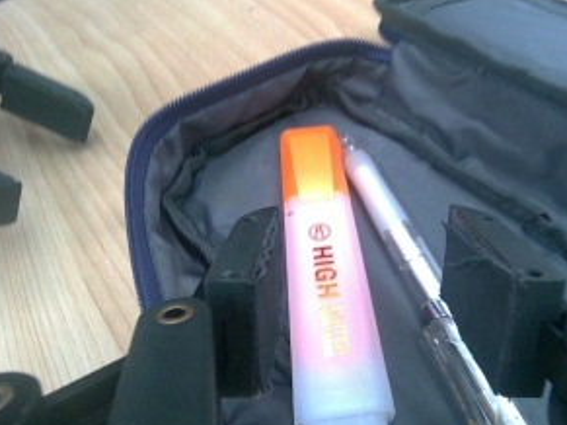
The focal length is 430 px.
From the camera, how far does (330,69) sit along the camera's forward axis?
190 mm

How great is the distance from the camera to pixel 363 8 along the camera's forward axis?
255 mm

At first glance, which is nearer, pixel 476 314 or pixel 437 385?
pixel 476 314

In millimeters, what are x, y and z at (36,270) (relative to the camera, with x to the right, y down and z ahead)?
(-105, 25, 192)

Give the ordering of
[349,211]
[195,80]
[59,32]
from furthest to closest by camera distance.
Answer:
[59,32], [195,80], [349,211]

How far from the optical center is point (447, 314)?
0.419 feet

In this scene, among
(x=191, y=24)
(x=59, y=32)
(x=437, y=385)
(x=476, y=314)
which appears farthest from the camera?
(x=59, y=32)

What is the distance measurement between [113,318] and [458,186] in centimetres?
14.3

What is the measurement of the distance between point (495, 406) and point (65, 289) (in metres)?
0.165

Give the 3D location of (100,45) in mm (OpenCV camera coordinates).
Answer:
(-119, -110, 292)

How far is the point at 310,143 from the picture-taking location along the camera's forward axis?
168mm

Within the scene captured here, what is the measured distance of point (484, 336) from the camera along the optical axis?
0.253ft

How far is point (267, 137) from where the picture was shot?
0.626 feet

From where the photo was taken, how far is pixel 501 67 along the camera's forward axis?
14.6 centimetres

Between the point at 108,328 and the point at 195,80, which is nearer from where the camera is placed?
the point at 108,328

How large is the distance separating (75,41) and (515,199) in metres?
0.296

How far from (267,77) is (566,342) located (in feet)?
0.481

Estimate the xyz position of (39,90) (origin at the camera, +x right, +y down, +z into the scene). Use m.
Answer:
(-0.115, -0.058, 0.214)

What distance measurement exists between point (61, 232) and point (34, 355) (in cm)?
5.6

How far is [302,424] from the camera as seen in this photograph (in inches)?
4.15

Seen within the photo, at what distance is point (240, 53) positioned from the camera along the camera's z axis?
254 millimetres

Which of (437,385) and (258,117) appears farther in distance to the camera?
(258,117)

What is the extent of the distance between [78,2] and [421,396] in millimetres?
359
